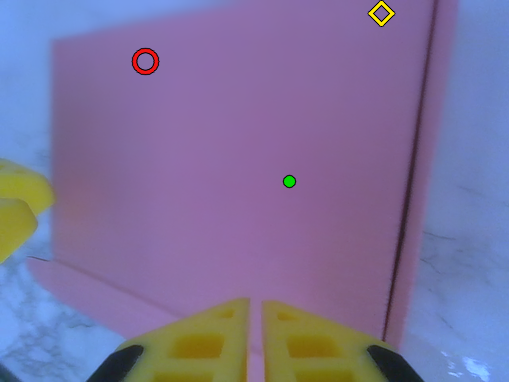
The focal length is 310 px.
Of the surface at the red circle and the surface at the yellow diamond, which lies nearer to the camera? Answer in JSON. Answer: {"value": "surface at the yellow diamond"}
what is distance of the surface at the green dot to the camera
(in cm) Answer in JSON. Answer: {"value_cm": 13.9}
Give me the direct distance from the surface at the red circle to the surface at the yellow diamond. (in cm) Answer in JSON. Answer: {"value_cm": 13.0}
